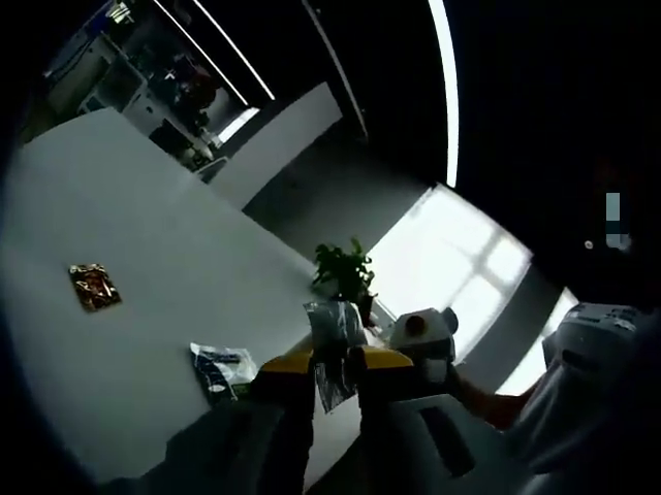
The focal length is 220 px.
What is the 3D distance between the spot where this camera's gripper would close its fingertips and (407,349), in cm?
14.6

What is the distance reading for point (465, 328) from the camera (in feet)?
6.651

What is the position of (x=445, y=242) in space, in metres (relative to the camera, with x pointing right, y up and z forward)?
(1.377, 0.053, 2.475)

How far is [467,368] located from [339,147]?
3.801 m

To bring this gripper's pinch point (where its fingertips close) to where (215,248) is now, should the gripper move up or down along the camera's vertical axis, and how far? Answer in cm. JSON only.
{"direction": "up", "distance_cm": 4.8}

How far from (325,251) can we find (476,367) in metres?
2.168

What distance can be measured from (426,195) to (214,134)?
5.150 m

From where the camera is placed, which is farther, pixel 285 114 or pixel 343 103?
pixel 343 103

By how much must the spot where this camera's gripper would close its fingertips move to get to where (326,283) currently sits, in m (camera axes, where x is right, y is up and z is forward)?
(-0.040, -0.140, 1.024)

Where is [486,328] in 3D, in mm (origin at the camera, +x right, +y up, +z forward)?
(1731, -927, 1919)

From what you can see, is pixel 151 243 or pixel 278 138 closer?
pixel 151 243

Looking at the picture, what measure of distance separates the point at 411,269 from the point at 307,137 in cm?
233.1

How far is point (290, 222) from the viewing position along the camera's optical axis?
3267 millimetres

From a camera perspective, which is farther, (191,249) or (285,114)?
(285,114)

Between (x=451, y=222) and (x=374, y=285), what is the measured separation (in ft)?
4.262

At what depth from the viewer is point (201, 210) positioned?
651 millimetres

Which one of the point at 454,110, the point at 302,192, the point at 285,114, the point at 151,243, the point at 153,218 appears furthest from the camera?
the point at 302,192

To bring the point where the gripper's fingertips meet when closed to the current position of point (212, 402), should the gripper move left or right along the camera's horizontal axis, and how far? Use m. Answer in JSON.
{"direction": "left", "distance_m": 0.141}

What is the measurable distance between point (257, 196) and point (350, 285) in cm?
314.4

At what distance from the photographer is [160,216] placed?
1.269 feet

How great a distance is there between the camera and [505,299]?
1.940 m

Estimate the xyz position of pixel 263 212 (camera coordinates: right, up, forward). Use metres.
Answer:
(-1.186, 0.572, 3.496)

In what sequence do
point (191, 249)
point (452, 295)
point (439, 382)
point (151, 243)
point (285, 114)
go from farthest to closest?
point (285, 114)
point (452, 295)
point (191, 249)
point (151, 243)
point (439, 382)

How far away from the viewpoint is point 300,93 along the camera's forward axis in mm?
2470

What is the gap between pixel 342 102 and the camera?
2.978 m

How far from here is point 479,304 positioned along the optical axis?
2059 millimetres

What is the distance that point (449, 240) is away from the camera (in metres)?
2.462
